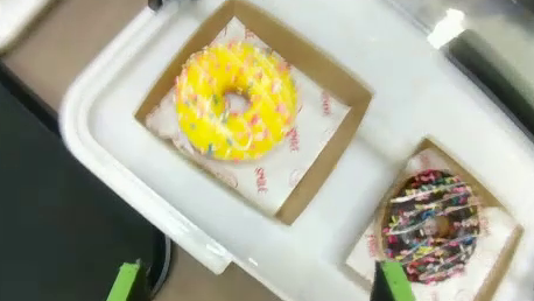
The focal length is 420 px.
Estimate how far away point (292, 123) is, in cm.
32.4
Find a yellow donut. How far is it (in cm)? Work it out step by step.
Pixel: (239, 68)
Endpoints: (176, 101), (296, 101)
Size in pixels = 296 - 176 = 120 px
Physical size: about 9.2 cm
Depth = focal length * physical size / size in pixels = 420 * 9.2 / 120 = 32.2 cm
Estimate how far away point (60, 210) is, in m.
0.33
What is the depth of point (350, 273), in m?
0.30
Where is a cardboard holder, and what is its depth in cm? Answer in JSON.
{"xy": [296, 50], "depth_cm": 33.3}
